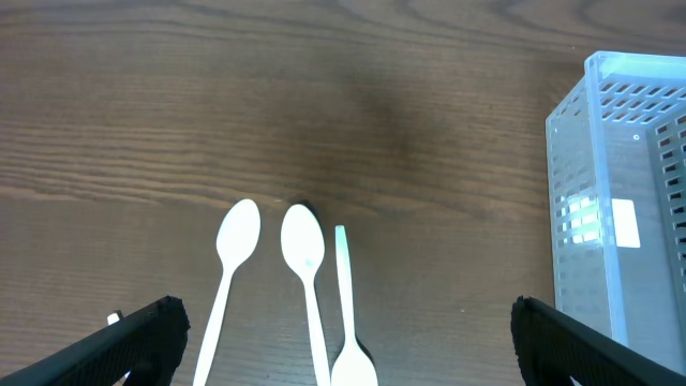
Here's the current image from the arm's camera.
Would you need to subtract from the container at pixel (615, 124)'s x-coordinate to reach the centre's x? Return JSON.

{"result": "yes"}

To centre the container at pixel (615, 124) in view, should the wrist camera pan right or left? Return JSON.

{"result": "right"}

